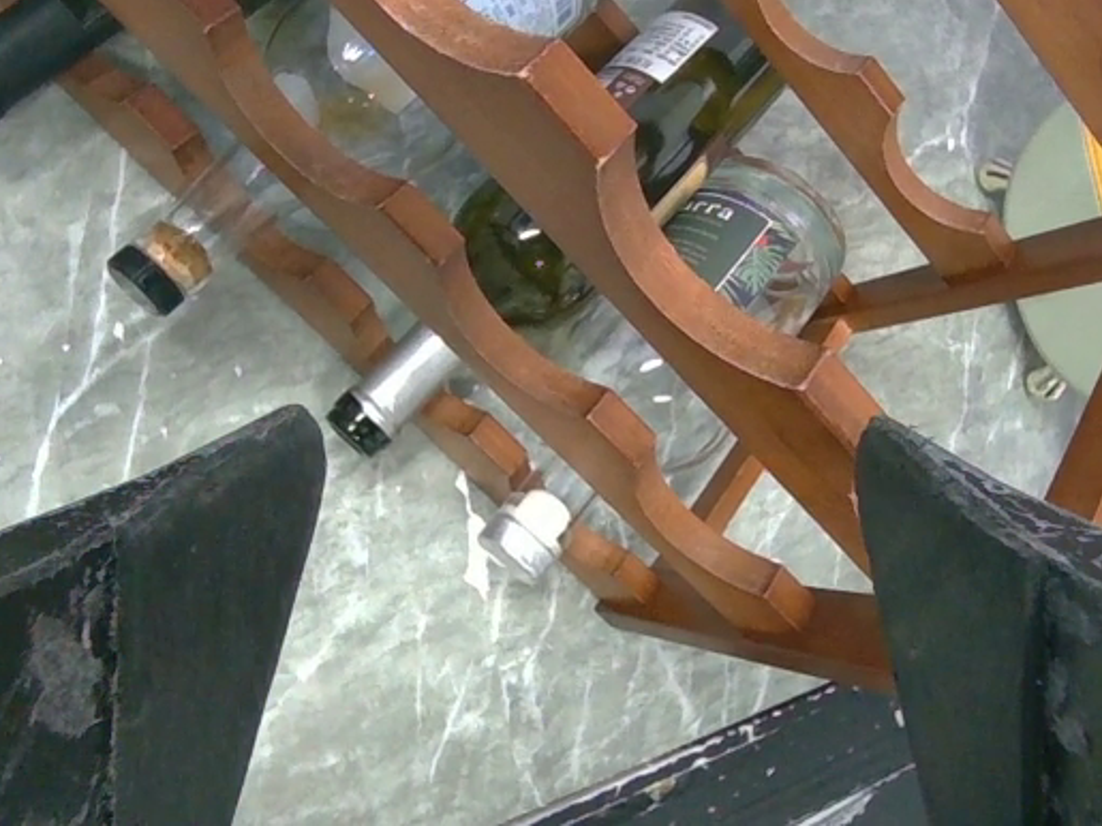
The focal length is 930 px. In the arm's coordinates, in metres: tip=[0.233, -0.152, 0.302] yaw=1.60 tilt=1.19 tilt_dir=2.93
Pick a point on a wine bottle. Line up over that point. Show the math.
Wine bottle: at (692, 82)
Where the gripper would land: (258, 493)
Error right in the image ≈ 0.160 m
Error up in the image ≈ 0.194 m
Image right, in the arm's axes = (cos(yaw), sin(yaw)) = (cos(1.60), sin(1.60)) = (-0.029, 1.000)
Image up, in the arm's axes = (-sin(yaw), cos(yaw)) = (-1.000, -0.029)
Move = error right × image right + error up × image up = 0.160 × (-0.029, 1.000) + 0.194 × (-1.000, -0.029) = (-0.199, 0.154) m
Target = tip + move = (0.233, -0.152) + (-0.199, 0.154) = (0.034, 0.002) m
Distance to move = √((-0.199)² + 0.154²) = 0.252 m
Lined up already (within 0.02 m)? 0.252 ≥ 0.02, so no
